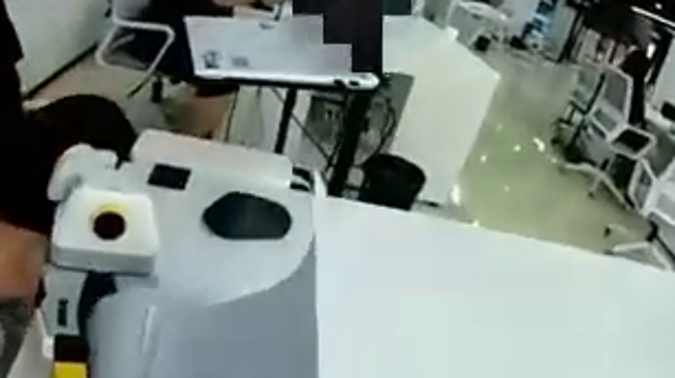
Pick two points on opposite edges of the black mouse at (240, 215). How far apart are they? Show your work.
Physical size: about 10.1 cm
Opposite edges: (203, 215), (289, 215)
Apparent size = 289 - 203 = 86 px
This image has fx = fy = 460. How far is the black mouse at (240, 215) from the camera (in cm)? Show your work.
Depth = focal length * physical size / apparent size = 460 * 10.1 / 86 = 54.0 cm
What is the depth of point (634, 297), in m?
0.64
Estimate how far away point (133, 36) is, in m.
1.78
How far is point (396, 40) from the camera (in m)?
2.03
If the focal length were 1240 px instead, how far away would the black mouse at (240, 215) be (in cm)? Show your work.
Depth = focal length * physical size / apparent size = 1240 * 10.1 / 86 = 145.6 cm
